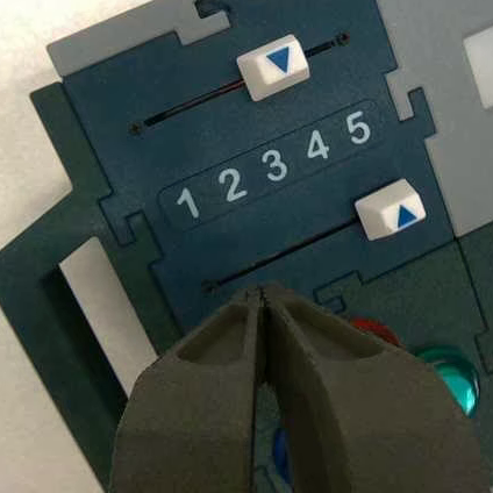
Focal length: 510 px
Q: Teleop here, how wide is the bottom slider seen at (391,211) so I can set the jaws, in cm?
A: About 1.9 cm
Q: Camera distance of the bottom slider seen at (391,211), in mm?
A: About 153 mm
